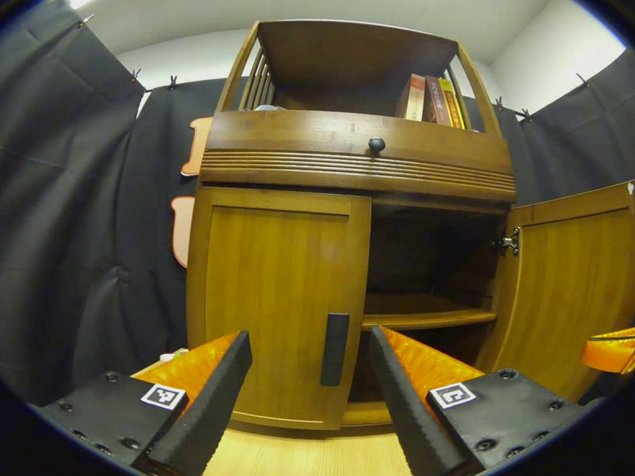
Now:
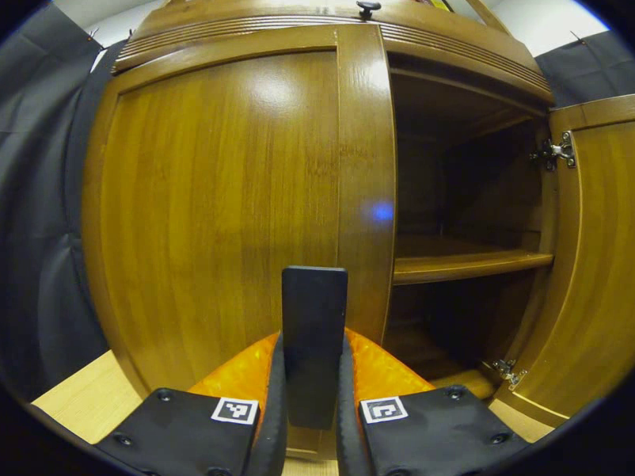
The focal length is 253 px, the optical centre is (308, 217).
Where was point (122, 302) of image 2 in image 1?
[212, 334]
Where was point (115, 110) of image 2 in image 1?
[212, 216]
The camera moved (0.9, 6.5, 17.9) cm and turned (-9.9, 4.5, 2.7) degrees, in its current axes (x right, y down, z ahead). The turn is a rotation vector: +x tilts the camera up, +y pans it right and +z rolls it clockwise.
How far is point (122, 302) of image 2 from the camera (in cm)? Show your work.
In image 1: (212, 334)
Lens distortion: too large to triangulate
Depth by eye: about 18.5 cm
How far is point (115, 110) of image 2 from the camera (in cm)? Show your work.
In image 1: (212, 216)
Lens distortion: too large to triangulate
Depth by eye: about 17.7 cm
